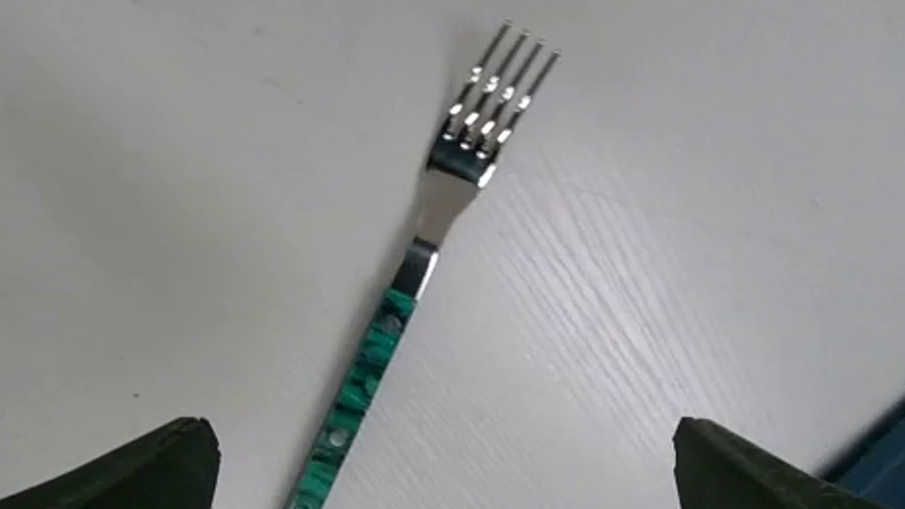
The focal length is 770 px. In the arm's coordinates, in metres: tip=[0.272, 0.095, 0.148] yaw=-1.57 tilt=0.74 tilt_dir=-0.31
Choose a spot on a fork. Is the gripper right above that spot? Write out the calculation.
Fork: pixel (410, 288)
Spot straight below the gripper: (357, 323)
Gap right in the image ≈ 0.019 m
Gap up in the image ≈ 0.012 m
Image right, in the arm's axes = (cos(yaw), sin(yaw)) = (cos(-1.57), sin(-1.57)) = (0.001, -1.000)
Image up, in the arm's axes = (-sin(yaw), cos(yaw)) = (1.000, 0.001)
Move = gap right × image right + gap up × image up = 0.019 × (0.001, -1.000) + 0.012 × (1.000, 0.001) = (0.012, -0.019) m
Goal = tip + move = (0.272, 0.095) + (0.012, -0.019) = (0.284, 0.076) m
Distance to move = √(0.012² + (-0.019)²) = 0.022 m
Lined up (within 0.02 m)? 0.022 ≥ 0.02, so no
